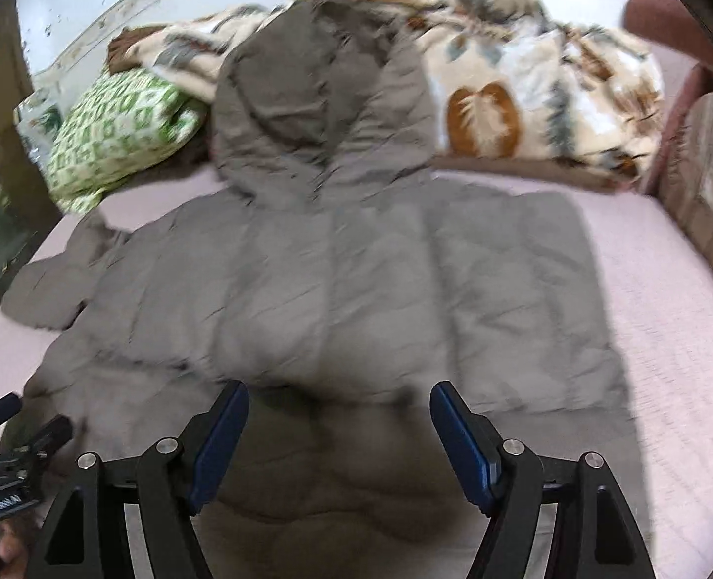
Operator: how far away is point (284, 389) from the camera in this shot
Report lengths in centimetres.
Robot: The camera is 16.9 centimeters from point (284, 389).
Operator: Checking: how far is point (393, 259) from my camera right now in centimetres?
Robot: It's 20.8 centimeters away.
Operator: Please compare point (521, 401) and point (443, 162) and say which is nearer to the camera.
Robot: Point (521, 401) is closer.
